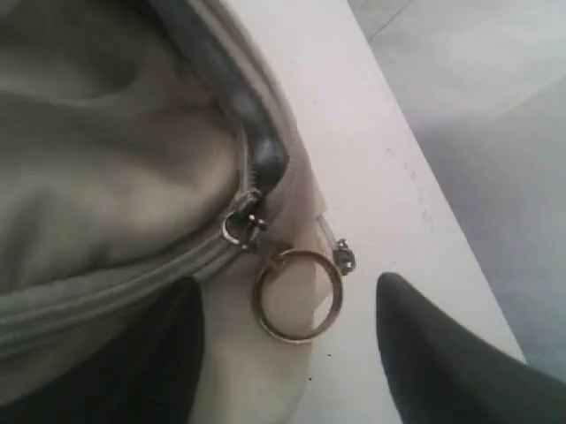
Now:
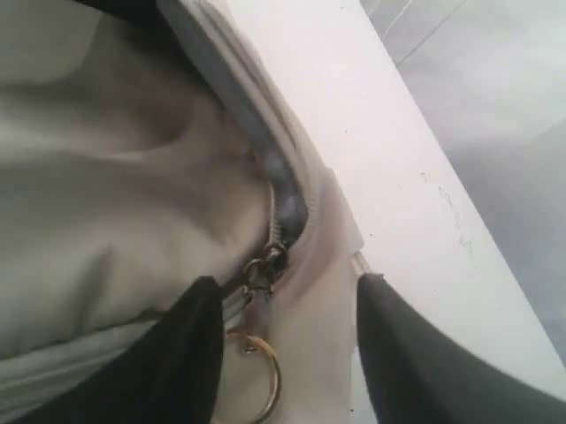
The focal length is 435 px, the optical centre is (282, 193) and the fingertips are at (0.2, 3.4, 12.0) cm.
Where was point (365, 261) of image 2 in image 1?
[327, 224]
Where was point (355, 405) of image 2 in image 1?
[315, 371]
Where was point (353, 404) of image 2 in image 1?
[312, 369]
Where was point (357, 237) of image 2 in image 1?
[321, 203]
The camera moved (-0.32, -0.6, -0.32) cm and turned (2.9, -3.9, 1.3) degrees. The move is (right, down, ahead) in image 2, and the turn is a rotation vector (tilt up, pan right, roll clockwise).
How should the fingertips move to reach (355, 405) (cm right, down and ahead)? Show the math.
Same point in image 1: (315, 371)
Lens distortion: small
With the camera's turn undone = (315, 371) rotated by (-2.9, 3.9, -1.3) degrees = (350, 398)
Parallax in y = 398 - 405 = -7 px, too small to triangulate
Depth ≈ 32.1 cm
Right of the camera = (x - centre x) * depth / focal length = (355 - 282) * 32.1 / 435 = 5.4 cm
Down from the camera = (y - centre y) * depth / focal length = (405 - 193) * 32.1 / 435 = 15.6 cm
Offset = (right, down, depth) - fingertips = (5.4, 15.6, 32.1) - (0.2, 3.4, 12.0) = (5.2, 12.2, 20.1) cm
Between the fingers? no
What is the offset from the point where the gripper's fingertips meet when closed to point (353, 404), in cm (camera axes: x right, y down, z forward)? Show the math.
Same point in image 1: (312, 369)
Lens distortion: small
With the camera's turn undone = (312, 369) rotated by (-2.9, 3.9, -1.3) degrees = (347, 396)
Parallax in y = 396 - 404 = -8 px, too small to triangulate
Depth ≈ 32.1 cm
Right of the camera ≈ 5.2 cm
Down from the camera ≈ 15.4 cm
Offset = (right, down, depth) - fingertips = (5.2, 15.4, 32.1) - (0.2, 3.4, 12.0) = (5.0, 12.0, 20.1) cm
Between the fingers? no
